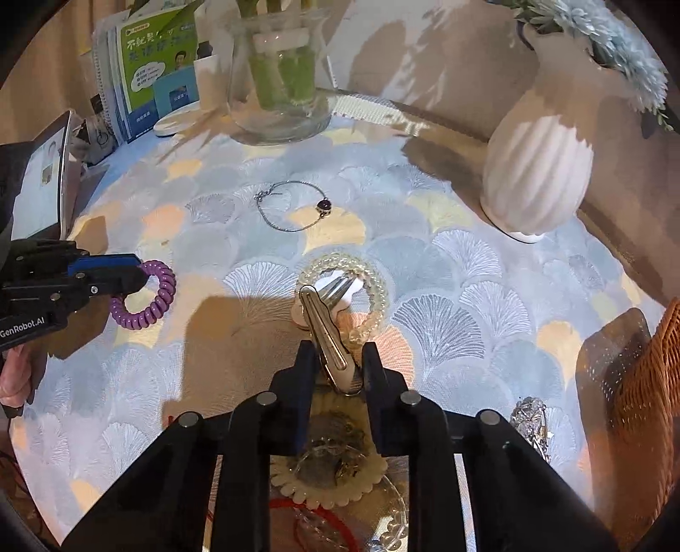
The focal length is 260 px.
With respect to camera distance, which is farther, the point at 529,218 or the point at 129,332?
the point at 529,218

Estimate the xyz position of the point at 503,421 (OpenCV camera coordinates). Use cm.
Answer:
(5.3, 4.4, 6.3)

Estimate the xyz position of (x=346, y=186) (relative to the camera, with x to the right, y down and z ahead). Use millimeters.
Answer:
(6, -81, 210)

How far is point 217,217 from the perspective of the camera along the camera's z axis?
0.613 feet

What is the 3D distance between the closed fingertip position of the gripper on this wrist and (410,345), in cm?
3.7

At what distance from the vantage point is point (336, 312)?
0.14m

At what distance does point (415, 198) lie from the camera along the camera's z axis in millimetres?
204

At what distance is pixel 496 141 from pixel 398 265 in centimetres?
13.0

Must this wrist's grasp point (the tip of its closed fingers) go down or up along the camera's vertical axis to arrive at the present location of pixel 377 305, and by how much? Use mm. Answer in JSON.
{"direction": "up", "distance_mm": 24}

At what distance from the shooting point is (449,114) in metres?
0.25

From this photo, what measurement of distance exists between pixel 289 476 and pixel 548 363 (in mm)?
164

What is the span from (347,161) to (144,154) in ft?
1.02

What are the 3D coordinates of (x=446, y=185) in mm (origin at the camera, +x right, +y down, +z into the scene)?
(101, -91, 219)

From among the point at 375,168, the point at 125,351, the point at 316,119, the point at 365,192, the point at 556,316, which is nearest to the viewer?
the point at 125,351

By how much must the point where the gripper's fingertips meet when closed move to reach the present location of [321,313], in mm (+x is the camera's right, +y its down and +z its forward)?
(-10, -20, 9)

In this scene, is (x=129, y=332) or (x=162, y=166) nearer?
(x=129, y=332)

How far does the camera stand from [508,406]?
111mm

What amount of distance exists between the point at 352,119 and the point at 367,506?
0.36 metres

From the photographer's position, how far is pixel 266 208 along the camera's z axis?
0.19 meters

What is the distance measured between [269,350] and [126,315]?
103mm

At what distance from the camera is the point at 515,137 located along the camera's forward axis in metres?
0.13

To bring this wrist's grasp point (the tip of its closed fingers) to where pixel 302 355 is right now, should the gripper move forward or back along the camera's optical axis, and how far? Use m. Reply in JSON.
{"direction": "back", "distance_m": 0.022}

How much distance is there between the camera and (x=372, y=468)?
3.46 inches

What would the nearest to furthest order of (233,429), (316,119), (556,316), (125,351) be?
(233,429) < (125,351) < (556,316) < (316,119)

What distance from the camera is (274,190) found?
206mm

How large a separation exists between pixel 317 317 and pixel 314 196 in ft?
0.36
